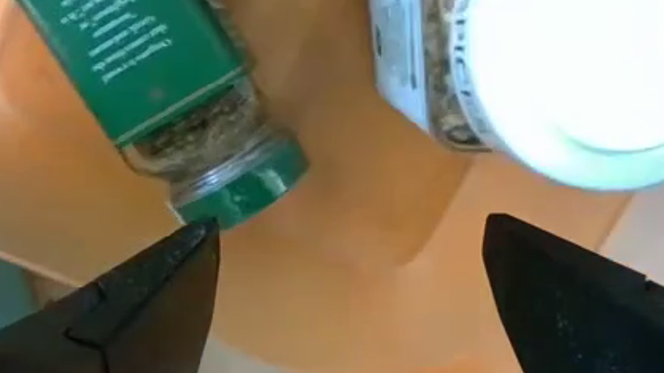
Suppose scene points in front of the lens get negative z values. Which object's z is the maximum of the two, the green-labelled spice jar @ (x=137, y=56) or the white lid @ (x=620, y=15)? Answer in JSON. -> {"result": "the white lid"}
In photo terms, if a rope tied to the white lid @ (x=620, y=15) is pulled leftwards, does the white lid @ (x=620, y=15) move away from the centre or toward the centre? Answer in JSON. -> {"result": "toward the centre"}
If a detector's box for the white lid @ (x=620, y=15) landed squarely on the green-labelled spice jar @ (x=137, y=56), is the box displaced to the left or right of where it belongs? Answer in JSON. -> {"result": "left"}
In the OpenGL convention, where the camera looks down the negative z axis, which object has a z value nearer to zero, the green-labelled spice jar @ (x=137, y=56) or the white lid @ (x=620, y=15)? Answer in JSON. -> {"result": "the white lid"}
